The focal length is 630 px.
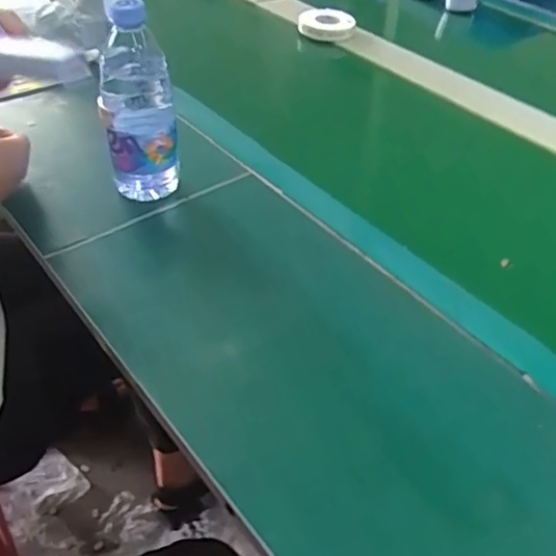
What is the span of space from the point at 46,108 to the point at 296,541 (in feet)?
1.998

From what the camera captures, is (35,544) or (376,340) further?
(35,544)

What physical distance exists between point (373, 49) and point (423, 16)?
1.075 ft

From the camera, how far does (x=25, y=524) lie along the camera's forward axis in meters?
1.090

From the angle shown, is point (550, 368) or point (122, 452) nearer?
point (550, 368)

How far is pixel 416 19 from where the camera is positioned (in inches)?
51.20

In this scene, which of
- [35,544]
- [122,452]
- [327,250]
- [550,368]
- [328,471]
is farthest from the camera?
[122,452]

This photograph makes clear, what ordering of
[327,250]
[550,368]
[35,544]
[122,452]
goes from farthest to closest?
[122,452] → [35,544] → [327,250] → [550,368]

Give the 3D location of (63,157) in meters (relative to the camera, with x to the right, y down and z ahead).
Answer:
(-0.254, -0.143, 0.742)

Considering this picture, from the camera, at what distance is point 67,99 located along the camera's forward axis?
80.0 centimetres

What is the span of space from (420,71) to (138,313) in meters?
0.610

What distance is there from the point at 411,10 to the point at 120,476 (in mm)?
1085

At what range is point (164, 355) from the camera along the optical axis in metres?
0.631

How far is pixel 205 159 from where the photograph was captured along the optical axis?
2.366 ft

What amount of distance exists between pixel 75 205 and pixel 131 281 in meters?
0.113

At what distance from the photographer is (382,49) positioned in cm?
102.1

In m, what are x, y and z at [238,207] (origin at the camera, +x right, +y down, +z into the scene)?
(-0.042, -0.076, 0.675)

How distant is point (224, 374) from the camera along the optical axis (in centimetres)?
65.4

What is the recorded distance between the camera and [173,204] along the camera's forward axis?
671 millimetres

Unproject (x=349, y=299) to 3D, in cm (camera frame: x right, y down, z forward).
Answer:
(7.1, 2.1, 63.0)

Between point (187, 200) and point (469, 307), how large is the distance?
30.6cm

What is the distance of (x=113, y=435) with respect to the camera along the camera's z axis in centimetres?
122.5

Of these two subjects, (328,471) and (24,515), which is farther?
(24,515)
